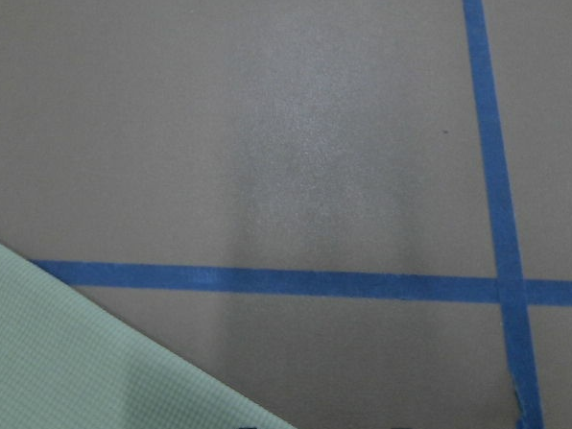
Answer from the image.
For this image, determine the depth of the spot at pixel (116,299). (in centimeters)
About 17.7 centimeters
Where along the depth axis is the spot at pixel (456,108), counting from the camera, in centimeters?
About 20.5 centimeters
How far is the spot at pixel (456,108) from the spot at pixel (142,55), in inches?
About 6.1 inches
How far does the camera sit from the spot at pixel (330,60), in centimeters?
About 21.7 centimeters
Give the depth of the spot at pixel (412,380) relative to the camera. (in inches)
About 6.4 inches
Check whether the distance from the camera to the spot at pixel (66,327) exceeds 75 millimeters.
Yes
